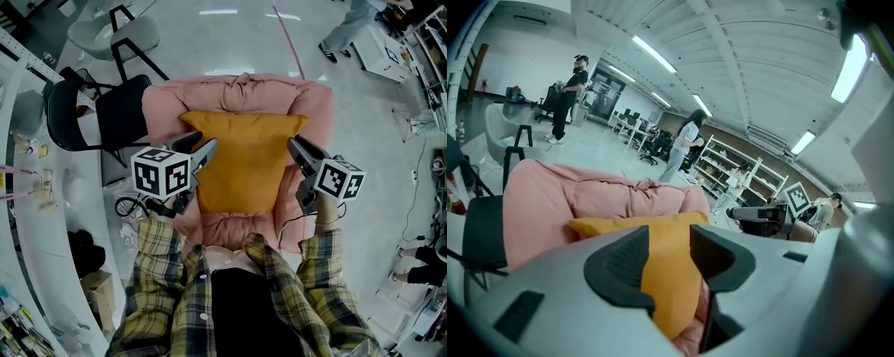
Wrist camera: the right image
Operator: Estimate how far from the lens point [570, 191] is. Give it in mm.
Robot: 174 mm.
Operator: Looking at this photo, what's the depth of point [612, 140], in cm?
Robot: 345.6 cm.
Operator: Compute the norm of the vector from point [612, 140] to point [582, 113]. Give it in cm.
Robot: 143.6 cm.
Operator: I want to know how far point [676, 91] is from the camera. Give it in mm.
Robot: 3740 mm.
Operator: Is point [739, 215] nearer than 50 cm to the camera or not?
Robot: Yes.
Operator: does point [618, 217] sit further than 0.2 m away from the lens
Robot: Yes.
